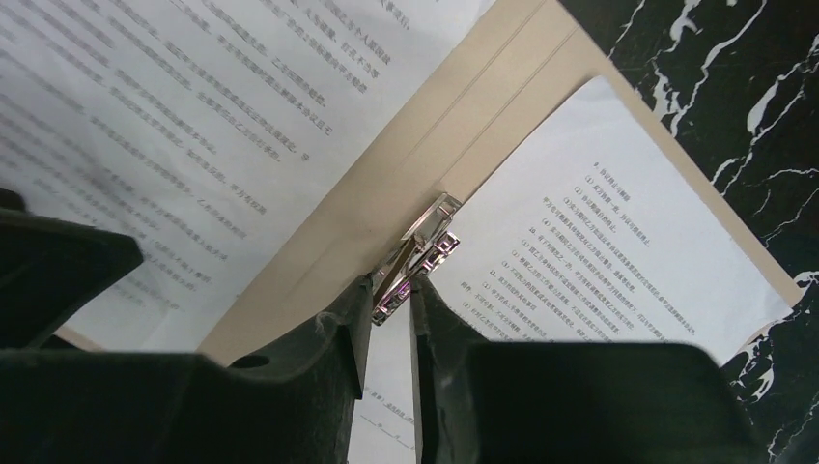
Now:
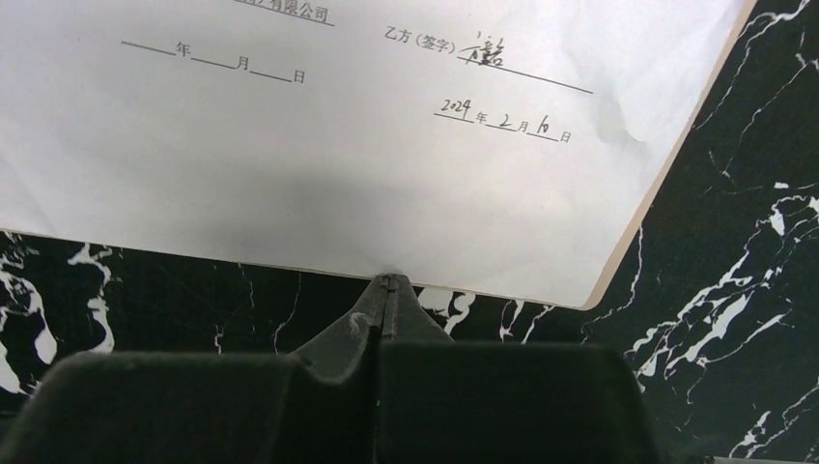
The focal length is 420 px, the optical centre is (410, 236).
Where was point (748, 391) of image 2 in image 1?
out of view
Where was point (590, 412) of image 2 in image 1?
on the gripper
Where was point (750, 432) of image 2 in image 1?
out of view
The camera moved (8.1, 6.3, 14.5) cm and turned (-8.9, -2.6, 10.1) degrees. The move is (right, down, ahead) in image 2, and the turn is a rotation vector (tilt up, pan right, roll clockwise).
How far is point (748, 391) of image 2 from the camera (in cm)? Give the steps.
In image 1: out of view, so can't triangulate
Estimated depth ~ 20.9 cm
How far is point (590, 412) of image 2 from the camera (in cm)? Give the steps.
In image 1: it moves with the camera, so can't triangulate
Estimated depth ~ 3.0 cm
